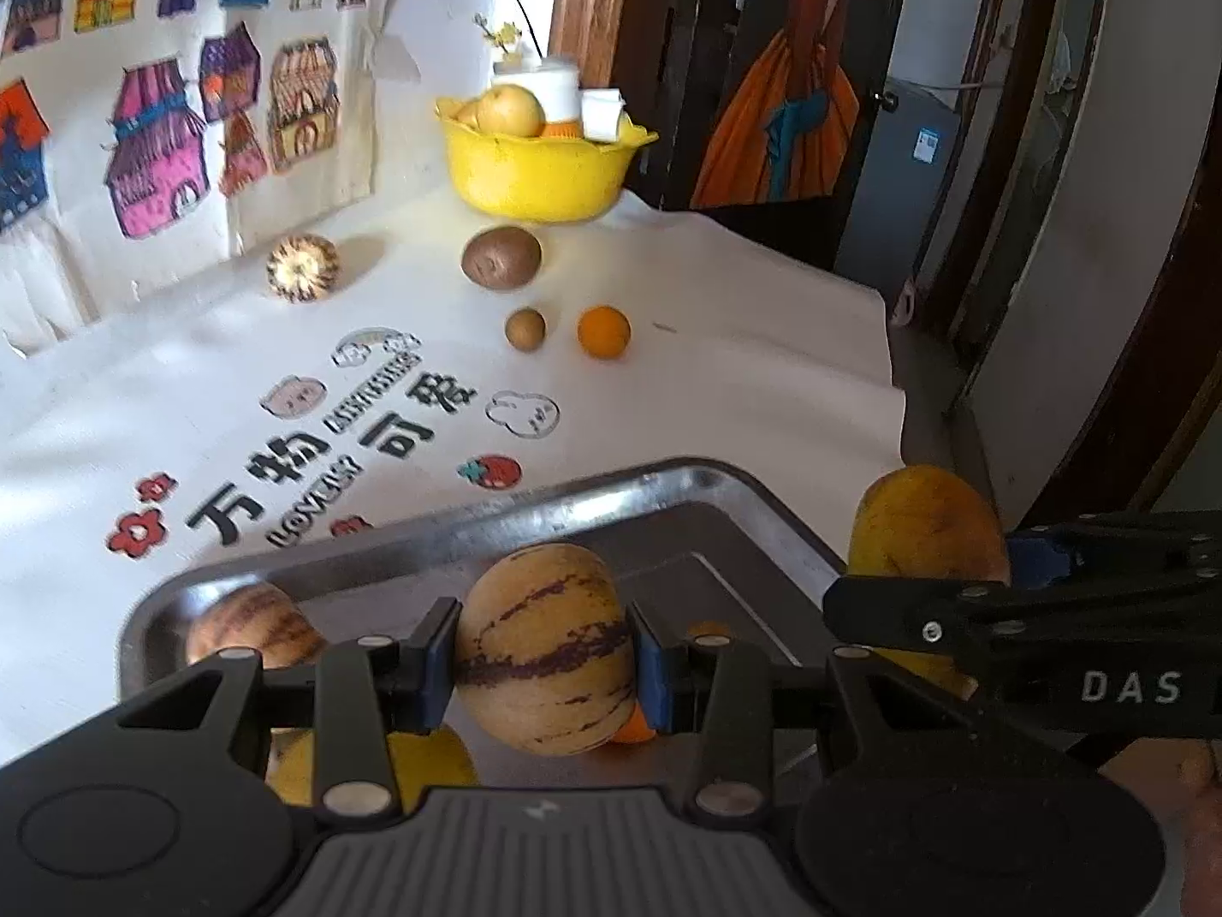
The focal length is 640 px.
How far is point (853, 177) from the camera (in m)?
1.330
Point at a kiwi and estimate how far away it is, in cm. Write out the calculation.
Position in the image: (501, 256)
Edge pixels: (461, 259), (542, 259)
Apparent span = 542 - 461 = 81 px
Physical span: about 6.0 cm
Distance = focal length * physical span / apparent span = 640 * 6.0 / 81 = 47.4 cm
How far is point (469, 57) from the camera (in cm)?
57.1
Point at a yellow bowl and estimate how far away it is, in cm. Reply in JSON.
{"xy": [538, 181], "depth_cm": 52.4}
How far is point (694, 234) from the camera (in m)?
0.628
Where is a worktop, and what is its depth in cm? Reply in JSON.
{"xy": [750, 312], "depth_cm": 50.5}
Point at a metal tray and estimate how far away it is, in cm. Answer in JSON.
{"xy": [708, 479], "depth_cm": 32.2}
